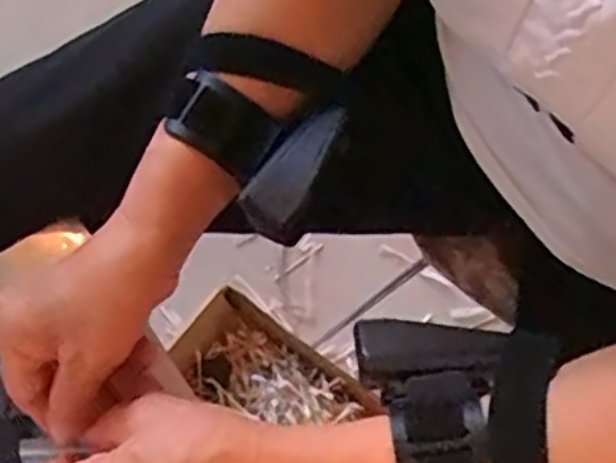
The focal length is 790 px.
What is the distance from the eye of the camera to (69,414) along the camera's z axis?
36.6 centimetres

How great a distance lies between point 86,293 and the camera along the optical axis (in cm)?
35.6

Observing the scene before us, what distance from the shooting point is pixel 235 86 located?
0.376m

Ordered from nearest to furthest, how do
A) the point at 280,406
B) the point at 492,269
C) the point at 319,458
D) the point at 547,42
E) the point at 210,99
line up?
the point at 547,42, the point at 319,458, the point at 210,99, the point at 492,269, the point at 280,406

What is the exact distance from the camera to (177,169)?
373 mm

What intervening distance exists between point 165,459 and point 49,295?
9.5cm

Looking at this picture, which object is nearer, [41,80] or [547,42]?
[547,42]

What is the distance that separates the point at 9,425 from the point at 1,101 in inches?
7.15

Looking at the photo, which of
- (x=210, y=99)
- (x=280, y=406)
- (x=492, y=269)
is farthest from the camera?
(x=280, y=406)

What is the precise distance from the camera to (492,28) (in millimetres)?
272

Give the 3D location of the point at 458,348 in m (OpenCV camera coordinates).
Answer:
(0.064, 0.051, 0.365)

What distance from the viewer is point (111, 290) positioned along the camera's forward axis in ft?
1.181

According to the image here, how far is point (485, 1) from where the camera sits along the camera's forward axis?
0.269 m

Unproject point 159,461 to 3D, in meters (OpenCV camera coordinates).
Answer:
(-0.063, 0.096, 0.333)

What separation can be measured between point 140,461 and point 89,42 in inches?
9.53

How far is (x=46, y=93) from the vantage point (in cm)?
44.9

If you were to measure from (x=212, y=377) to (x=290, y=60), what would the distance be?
0.532 metres

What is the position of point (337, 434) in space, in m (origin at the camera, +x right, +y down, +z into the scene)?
(0.011, 0.082, 0.333)

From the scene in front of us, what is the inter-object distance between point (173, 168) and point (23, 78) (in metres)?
0.134

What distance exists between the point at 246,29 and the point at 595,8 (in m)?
0.187

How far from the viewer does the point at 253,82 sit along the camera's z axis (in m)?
0.379

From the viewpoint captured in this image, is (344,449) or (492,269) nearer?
(344,449)
